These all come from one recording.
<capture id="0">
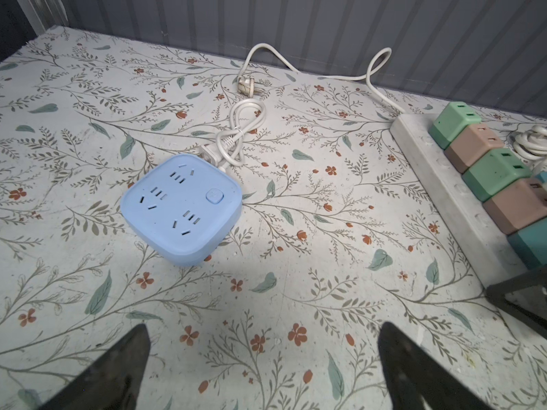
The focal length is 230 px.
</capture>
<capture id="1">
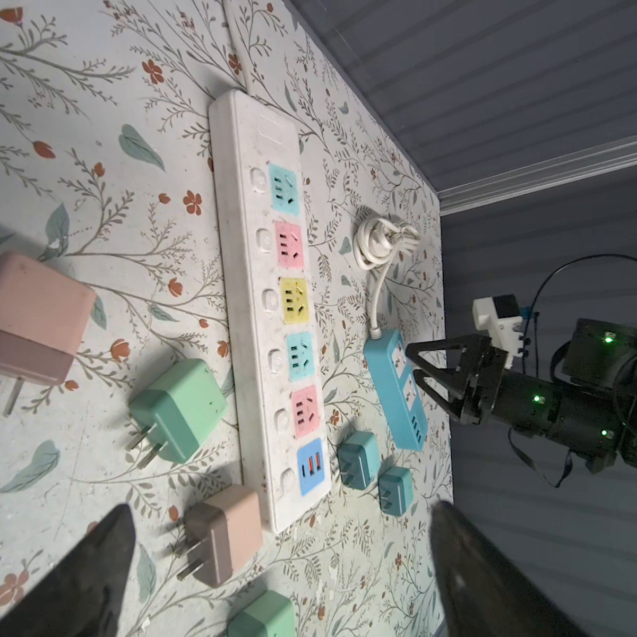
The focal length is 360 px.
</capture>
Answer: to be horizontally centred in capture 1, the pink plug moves right.
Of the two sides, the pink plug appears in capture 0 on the right.
